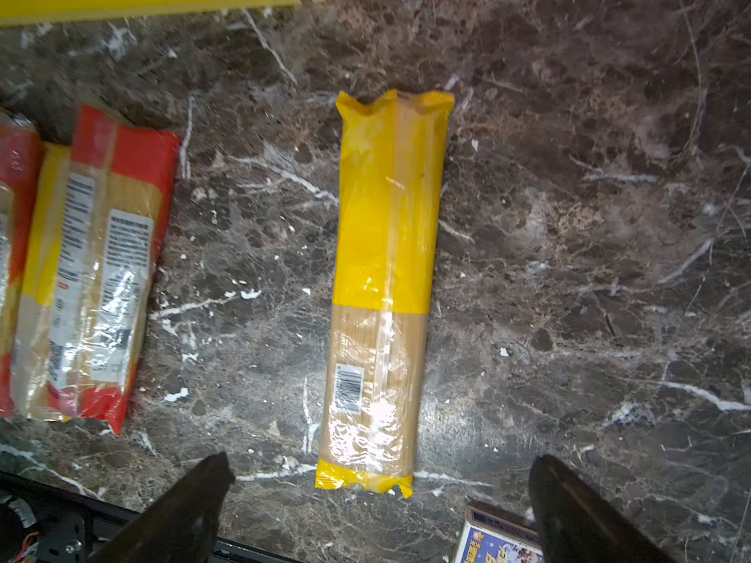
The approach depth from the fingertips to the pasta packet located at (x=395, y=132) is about 0.19 m.
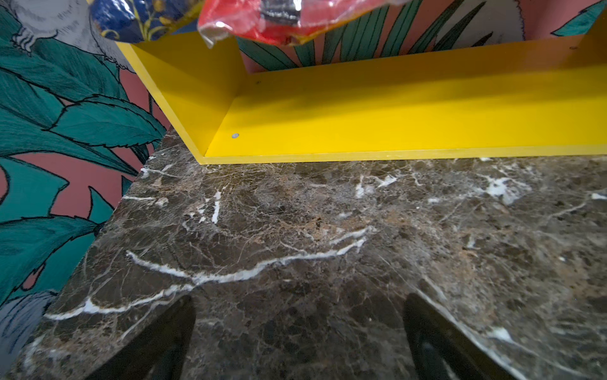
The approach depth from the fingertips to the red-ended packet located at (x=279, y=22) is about 0.05 m.
